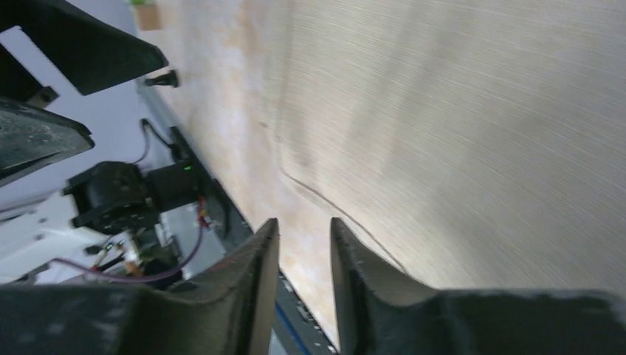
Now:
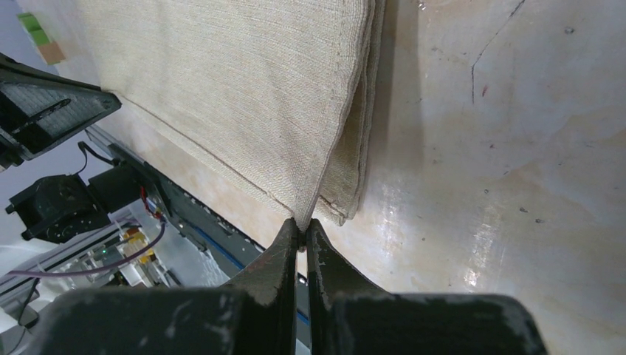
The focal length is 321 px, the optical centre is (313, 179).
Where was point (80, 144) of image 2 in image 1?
[141, 122]
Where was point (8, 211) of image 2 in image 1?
[65, 192]
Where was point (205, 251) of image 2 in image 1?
hidden
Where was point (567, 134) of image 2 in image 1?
out of view
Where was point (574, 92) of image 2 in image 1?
out of view
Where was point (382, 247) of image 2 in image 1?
out of view
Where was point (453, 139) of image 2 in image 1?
out of view
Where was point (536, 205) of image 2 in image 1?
out of view
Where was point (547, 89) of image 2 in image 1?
out of view
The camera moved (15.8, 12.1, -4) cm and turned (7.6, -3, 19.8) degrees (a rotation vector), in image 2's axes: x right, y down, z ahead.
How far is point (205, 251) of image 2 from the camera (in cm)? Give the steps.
In image 1: hidden, so can't triangulate
Depth by eye ~ 44.6 cm
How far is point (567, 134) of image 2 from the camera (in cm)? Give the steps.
In image 1: out of view, so can't triangulate
Depth by eye ~ 8.8 cm
